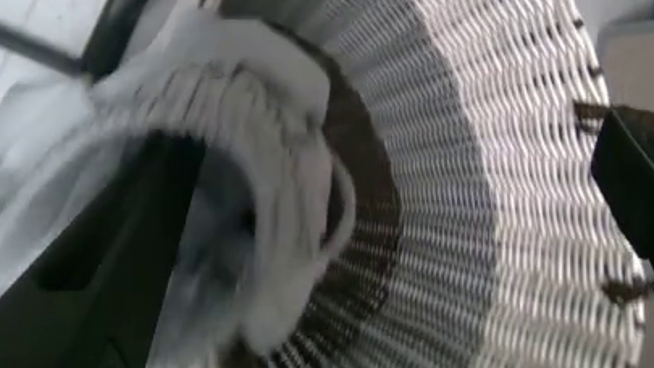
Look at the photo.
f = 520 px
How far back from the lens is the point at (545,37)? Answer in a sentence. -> In this image, the depth of the point at (545,37) is roughly 35.5 cm.
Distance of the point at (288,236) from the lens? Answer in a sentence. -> Judging by eye, the point at (288,236) is 16.4 cm from the camera.
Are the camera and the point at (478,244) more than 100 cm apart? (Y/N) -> N
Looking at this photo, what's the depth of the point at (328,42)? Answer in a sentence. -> The point at (328,42) has a depth from the camera of 53.6 cm.
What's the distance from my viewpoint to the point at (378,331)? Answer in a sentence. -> The point at (378,331) appears at a camera distance of 58.9 cm.
